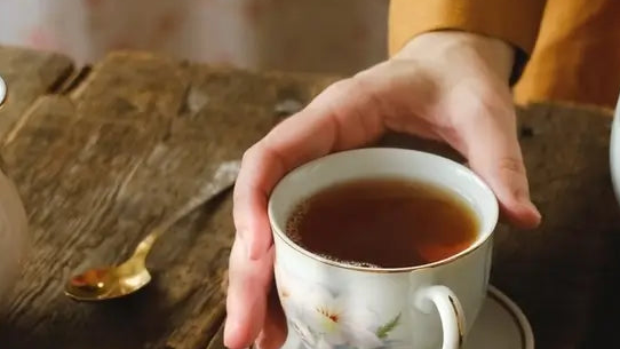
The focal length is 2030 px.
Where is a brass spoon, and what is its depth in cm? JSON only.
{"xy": [135, 263], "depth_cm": 95.5}
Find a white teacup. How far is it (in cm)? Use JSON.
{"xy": [382, 301], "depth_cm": 82.9}
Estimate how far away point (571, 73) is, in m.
1.249
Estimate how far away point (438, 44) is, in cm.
102.9
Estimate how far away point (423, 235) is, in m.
0.877
